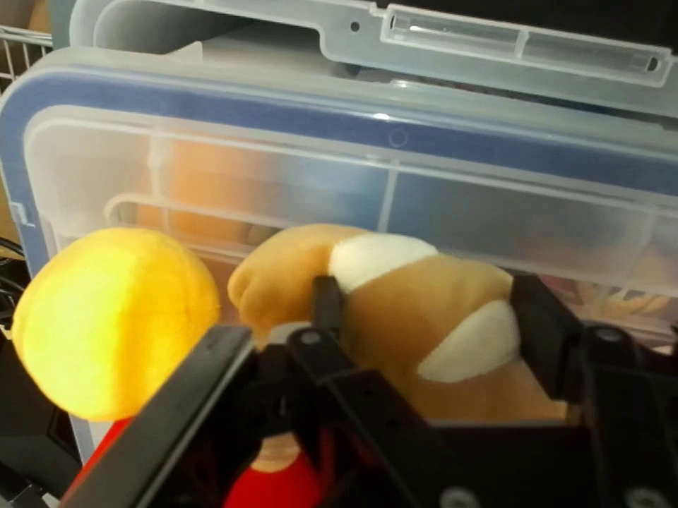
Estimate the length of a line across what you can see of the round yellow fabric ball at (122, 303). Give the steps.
Actual size ≈ 6.5 cm
Opposite edges: (43, 393), (177, 241)
Size in the image = √((177 - 43)² + (393 - 241)²) = 203 px
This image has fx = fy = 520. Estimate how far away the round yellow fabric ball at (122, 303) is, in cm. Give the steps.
Distance from the camera = focal length · actual size / size in the image = 520 · 6.5 / 203 = 16.7 cm
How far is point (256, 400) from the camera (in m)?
0.113
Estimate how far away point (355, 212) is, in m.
0.186
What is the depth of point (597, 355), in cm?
11.4
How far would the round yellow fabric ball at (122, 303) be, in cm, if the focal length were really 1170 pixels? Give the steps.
Distance from the camera = focal length · actual size / size in the image = 1170 · 6.5 / 203 = 37.5 cm
